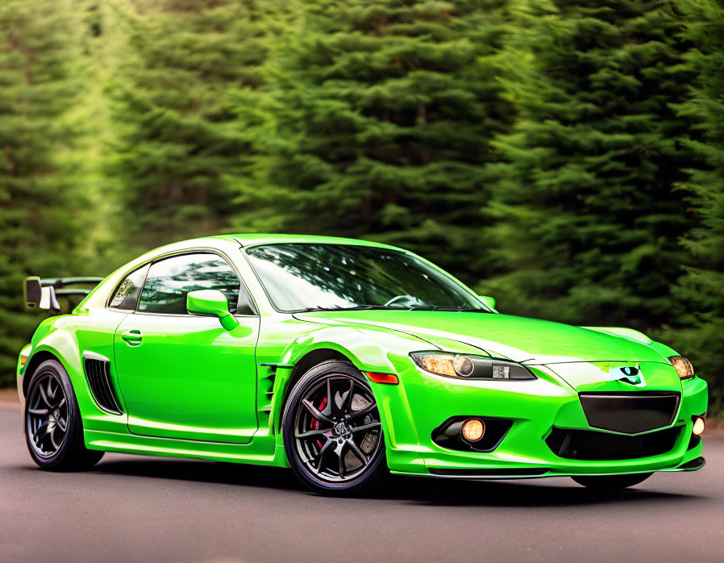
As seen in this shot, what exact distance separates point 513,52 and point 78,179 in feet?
45.7

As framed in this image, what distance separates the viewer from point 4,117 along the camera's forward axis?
29.1m

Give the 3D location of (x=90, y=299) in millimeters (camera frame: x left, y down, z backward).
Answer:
(1958, 131, -10572)

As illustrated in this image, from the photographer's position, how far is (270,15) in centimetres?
3029

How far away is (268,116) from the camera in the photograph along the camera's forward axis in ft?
81.0

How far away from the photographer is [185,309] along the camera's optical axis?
9663 mm

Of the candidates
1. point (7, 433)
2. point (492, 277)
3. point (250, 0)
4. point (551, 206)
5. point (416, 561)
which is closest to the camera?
point (416, 561)

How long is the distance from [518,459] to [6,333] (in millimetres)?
22137

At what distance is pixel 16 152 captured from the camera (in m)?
29.8

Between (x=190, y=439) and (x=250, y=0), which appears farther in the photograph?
(x=250, y=0)

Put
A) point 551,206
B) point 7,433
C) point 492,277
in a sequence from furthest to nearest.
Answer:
point 492,277
point 551,206
point 7,433

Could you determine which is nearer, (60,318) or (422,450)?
(422,450)

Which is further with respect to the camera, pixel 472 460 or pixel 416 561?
pixel 472 460

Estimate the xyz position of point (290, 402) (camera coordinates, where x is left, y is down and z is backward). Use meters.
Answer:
(0.41, 0.70, -8.43)

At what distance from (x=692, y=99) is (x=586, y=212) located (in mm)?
2477

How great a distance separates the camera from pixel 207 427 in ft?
30.0

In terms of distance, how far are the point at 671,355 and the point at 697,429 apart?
0.51m

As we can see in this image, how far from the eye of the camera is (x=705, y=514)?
26.2ft

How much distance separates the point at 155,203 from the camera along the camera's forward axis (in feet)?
98.1

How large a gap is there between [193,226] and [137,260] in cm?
1877

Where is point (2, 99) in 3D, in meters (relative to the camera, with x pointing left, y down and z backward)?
(7.23, -3.65, -29.47)

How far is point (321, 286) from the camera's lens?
925 cm

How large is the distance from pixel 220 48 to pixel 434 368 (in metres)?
23.3
